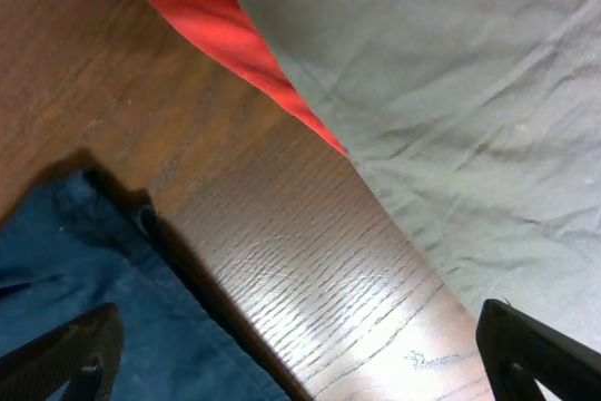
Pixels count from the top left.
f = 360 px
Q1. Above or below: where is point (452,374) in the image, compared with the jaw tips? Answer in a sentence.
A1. In the image, point (452,374) is below the jaw tips.

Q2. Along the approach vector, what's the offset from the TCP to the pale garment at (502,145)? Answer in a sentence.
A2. The fingertips would draw level with the pale garment at (502,145) after a forward move of 4.9 in.

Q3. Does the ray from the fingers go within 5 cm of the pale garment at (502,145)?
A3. no

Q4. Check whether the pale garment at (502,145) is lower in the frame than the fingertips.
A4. No.

